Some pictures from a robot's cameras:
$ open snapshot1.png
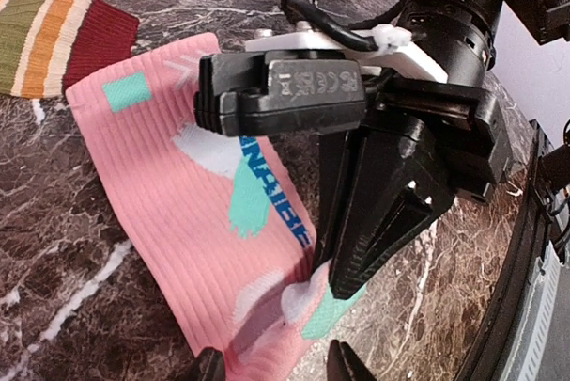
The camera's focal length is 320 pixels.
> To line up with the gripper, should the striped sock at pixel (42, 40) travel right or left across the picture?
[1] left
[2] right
[2] right
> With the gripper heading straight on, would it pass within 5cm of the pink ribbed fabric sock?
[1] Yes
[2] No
[1] Yes
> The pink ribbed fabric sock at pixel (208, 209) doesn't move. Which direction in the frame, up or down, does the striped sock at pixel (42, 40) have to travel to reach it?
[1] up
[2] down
[2] down
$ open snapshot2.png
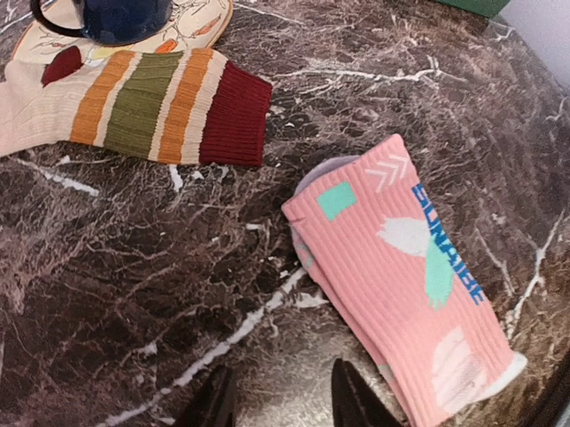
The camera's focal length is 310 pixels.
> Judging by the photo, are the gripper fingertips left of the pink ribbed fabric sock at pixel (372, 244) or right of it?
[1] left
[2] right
[1] left
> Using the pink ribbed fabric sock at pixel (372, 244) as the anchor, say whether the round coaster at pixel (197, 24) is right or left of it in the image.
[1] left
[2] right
[1] left
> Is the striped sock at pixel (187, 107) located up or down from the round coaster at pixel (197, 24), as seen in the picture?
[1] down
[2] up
[1] down
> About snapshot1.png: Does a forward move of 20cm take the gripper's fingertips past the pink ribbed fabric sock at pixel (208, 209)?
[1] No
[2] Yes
[2] Yes
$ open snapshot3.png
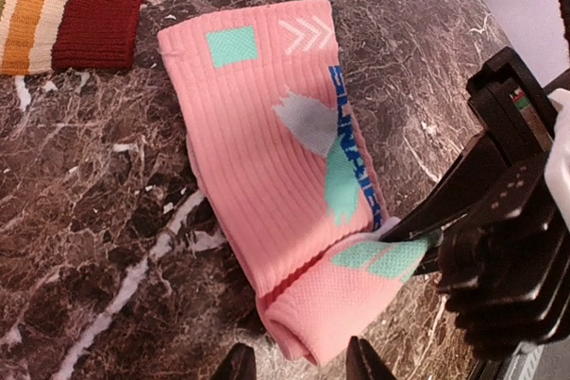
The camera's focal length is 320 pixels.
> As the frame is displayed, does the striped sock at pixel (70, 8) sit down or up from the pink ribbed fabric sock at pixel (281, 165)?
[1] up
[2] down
[1] up
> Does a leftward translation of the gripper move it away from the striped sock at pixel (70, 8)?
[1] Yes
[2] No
[2] No
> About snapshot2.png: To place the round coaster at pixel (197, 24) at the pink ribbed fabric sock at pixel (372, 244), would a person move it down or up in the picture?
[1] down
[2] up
[1] down
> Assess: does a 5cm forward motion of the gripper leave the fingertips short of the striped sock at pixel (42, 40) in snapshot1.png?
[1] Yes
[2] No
[1] Yes
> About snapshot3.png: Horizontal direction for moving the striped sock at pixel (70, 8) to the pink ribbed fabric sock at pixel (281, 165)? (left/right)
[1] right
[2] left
[1] right
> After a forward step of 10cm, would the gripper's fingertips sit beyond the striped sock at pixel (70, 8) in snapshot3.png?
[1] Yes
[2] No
[1] Yes
